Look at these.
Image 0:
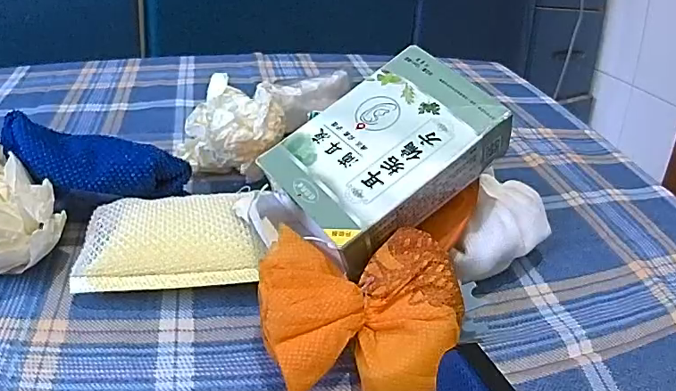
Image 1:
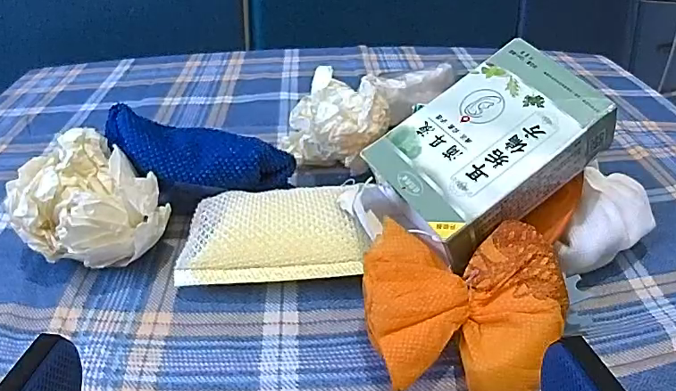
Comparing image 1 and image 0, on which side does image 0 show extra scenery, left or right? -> right
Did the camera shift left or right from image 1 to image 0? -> right
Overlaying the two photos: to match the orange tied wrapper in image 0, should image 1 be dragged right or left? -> left
